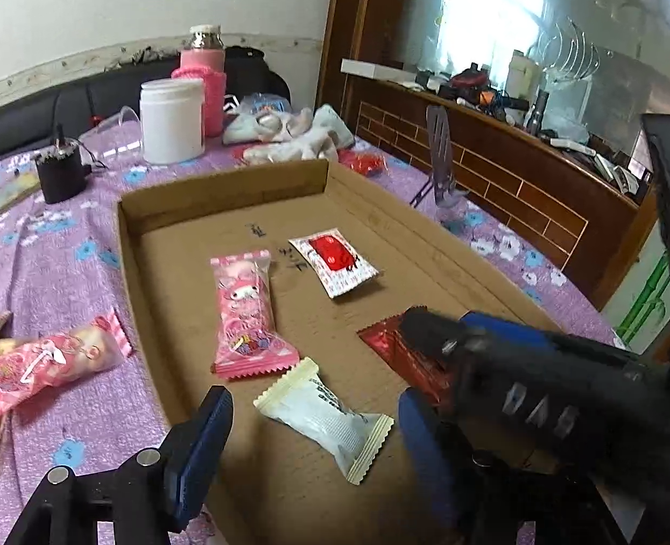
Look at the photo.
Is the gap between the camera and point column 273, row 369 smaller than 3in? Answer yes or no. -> no
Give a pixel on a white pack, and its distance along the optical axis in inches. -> column 329, row 426, 4.9in
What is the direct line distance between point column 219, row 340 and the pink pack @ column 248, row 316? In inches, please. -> 0.8
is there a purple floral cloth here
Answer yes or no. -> yes
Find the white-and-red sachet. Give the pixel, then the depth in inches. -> column 334, row 262, 8.6in
